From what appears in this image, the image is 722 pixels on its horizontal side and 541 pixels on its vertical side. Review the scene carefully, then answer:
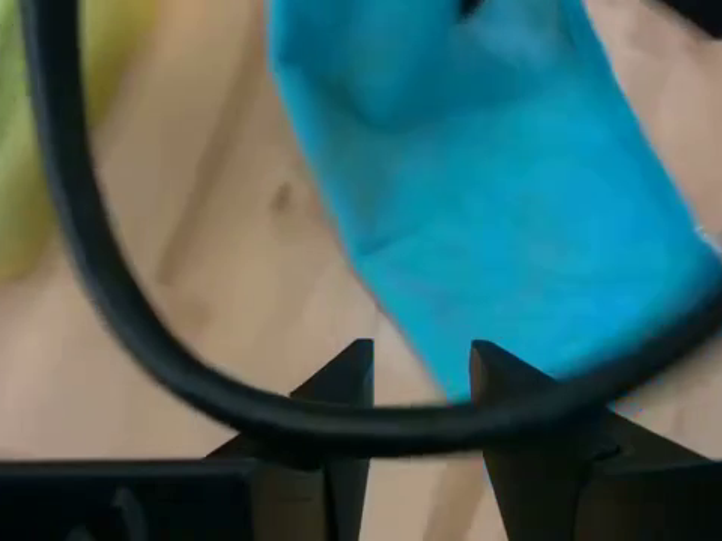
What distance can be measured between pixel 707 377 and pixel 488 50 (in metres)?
0.238

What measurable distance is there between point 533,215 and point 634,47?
144 millimetres

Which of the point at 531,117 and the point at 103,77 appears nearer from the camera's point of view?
the point at 103,77

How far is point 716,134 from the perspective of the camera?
1.029 ft

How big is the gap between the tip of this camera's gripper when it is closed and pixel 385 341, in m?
0.157

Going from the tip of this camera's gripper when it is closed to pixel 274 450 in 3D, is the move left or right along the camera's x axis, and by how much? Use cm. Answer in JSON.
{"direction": "left", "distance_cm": 2.5}

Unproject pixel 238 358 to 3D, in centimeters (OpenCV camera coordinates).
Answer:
(-6.3, 4.5, 25.3)

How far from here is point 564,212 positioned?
0.940 ft

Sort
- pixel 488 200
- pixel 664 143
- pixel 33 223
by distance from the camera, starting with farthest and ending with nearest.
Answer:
pixel 664 143 → pixel 488 200 → pixel 33 223

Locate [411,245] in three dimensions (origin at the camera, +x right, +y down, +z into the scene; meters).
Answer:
(0.028, -0.014, 0.273)

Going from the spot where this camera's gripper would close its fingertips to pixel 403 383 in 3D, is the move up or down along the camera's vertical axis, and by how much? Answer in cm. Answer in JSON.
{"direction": "down", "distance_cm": 4.1}

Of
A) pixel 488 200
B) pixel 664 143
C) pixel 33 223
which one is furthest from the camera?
pixel 664 143

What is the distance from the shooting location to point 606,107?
30.0cm

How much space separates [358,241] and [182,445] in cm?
13.8

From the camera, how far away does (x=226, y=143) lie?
26.9 cm

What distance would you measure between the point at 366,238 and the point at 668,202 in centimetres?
19.3

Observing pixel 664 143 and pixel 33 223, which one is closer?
pixel 33 223

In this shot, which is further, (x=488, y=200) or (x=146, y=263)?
(x=488, y=200)

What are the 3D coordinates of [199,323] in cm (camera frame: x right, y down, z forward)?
(-8.3, 2.8, 25.3)

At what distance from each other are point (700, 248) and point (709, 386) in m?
0.085

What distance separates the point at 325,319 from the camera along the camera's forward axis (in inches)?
10.30

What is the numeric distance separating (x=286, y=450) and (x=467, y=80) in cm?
26.5

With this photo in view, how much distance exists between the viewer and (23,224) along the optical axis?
0.224m

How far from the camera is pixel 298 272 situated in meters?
0.264

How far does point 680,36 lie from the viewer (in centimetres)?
32.1

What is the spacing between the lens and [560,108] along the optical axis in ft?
0.970

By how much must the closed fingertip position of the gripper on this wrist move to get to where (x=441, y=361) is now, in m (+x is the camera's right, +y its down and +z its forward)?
(0.030, 0.030, 0.157)
